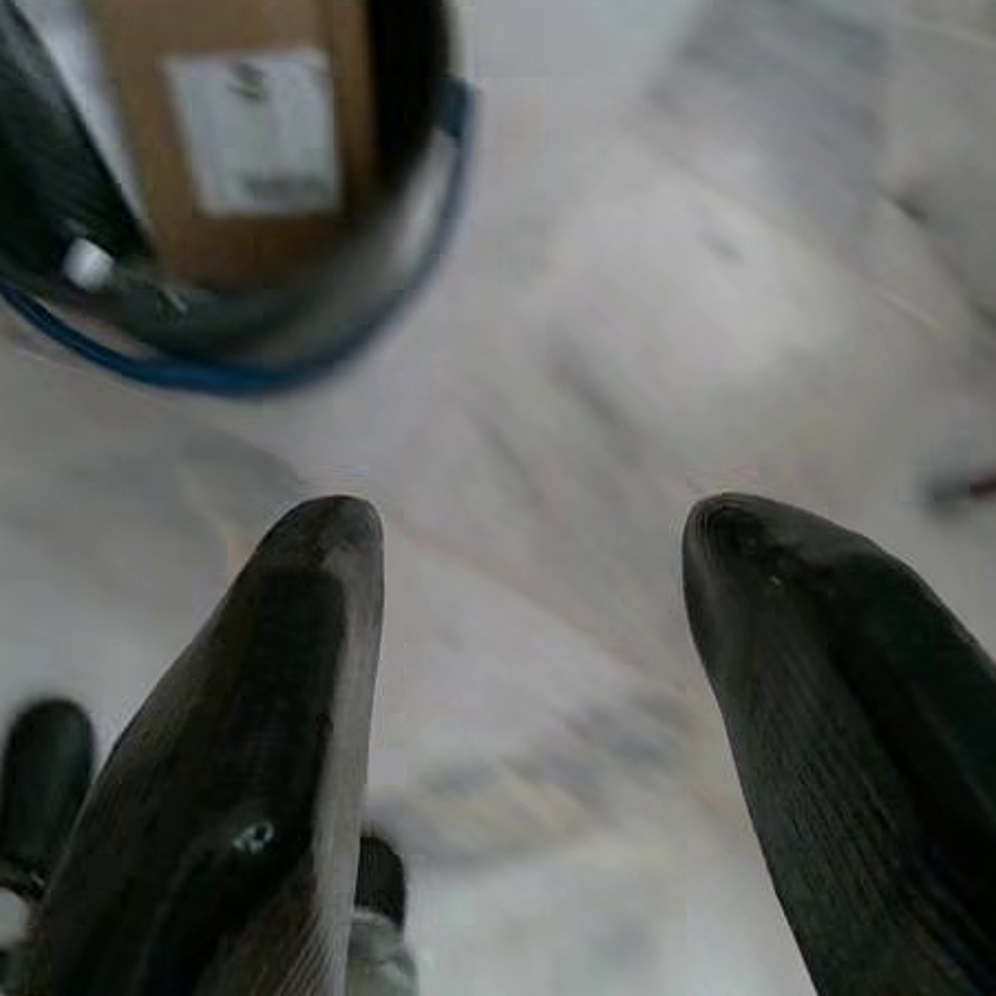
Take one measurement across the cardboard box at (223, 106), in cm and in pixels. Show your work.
Actual size ≈ 13.8 cm
Opposite edges: (122, 114), (369, 95)
Size in the image = √((369 − 122)² + (114 − 95)²) = 248 px
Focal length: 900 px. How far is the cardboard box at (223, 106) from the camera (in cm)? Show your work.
Depth = focal length × actual size ÷ size in the image = 900 × 13.8 ÷ 248 = 50.1 cm
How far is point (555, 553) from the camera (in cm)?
66.2
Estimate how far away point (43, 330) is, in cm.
47.9
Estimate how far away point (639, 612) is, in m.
0.655
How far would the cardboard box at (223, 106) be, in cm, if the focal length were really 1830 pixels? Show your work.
Depth = focal length × actual size ÷ size in the image = 1830 × 13.8 ÷ 248 = 101.8 cm
